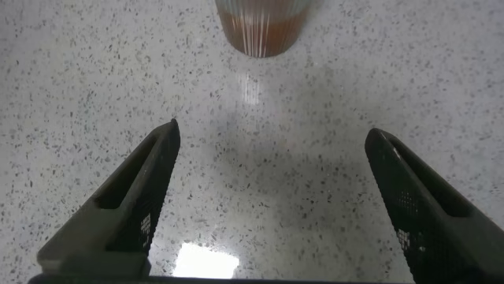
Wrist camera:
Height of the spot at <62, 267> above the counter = 15cm
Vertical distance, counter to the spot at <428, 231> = 13cm
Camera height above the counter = 21cm
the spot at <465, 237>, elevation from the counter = 14cm
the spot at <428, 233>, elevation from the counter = 13cm
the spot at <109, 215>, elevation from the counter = 13cm
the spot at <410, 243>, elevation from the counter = 12cm
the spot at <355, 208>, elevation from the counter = 0cm
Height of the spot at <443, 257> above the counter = 13cm
